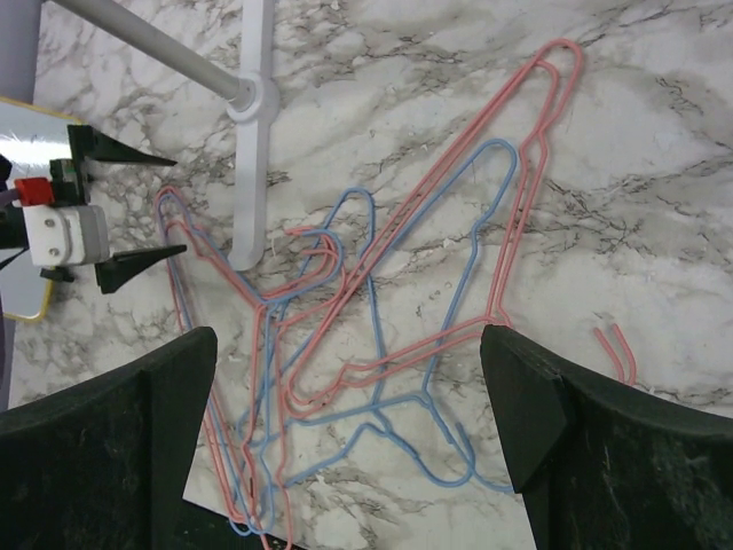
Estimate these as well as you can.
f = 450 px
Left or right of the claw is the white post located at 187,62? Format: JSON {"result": "left"}
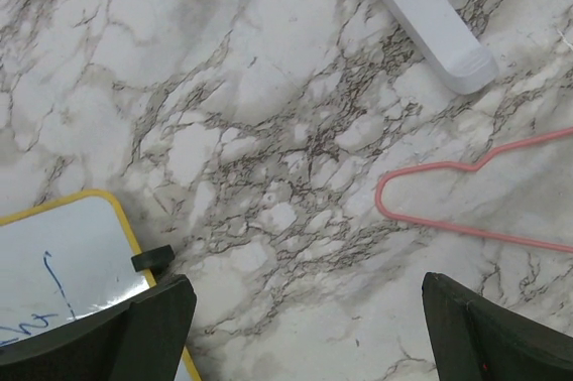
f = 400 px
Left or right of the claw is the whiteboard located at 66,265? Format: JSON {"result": "left"}
